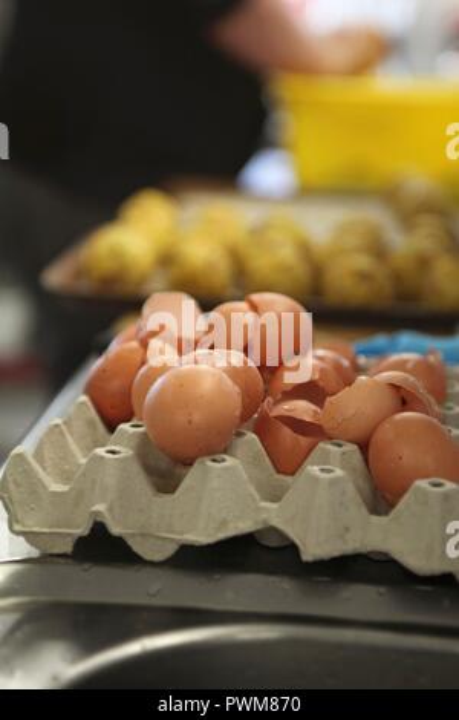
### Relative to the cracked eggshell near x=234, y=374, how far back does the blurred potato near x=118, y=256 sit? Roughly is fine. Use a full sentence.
Behind the cracked eggshell near x=234, y=374, at a greater camera distance, sits the blurred potato near x=118, y=256, by 484 millimeters.

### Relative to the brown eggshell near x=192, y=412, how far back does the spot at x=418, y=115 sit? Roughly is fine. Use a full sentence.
Behind the brown eggshell near x=192, y=412, at a greater camera distance, sits the spot at x=418, y=115, by 946 millimeters.

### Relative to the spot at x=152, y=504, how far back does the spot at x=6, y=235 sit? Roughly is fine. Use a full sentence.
Behind the spot at x=152, y=504, at a greater camera distance, sits the spot at x=6, y=235, by 1119 millimeters.

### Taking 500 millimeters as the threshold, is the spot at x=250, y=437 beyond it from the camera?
yes

